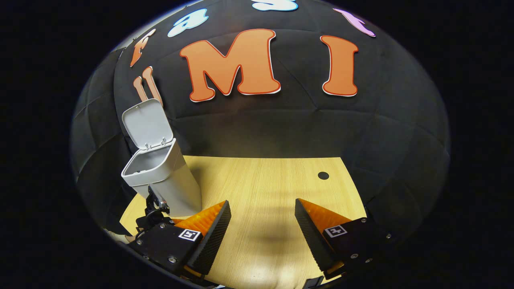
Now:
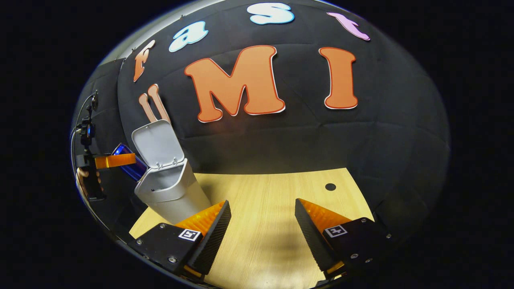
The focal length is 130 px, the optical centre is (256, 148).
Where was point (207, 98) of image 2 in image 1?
[200, 77]
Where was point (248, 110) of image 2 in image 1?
[242, 90]
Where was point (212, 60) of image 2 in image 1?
[208, 42]
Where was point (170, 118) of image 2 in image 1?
[162, 99]
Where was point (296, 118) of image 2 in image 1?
[292, 100]
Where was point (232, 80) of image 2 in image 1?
[227, 60]
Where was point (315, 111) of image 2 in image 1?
[311, 95]
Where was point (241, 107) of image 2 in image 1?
[234, 87]
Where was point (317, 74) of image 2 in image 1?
[317, 59]
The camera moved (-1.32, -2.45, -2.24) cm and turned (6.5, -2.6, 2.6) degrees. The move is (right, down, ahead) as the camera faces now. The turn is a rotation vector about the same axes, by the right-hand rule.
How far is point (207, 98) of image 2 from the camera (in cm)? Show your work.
In image 1: (200, 77)
Lens distortion: too large to triangulate
Depth ≈ 49.3 cm
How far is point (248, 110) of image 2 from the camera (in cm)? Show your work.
In image 1: (242, 90)
Lens distortion: too large to triangulate
Depth ≈ 52.3 cm
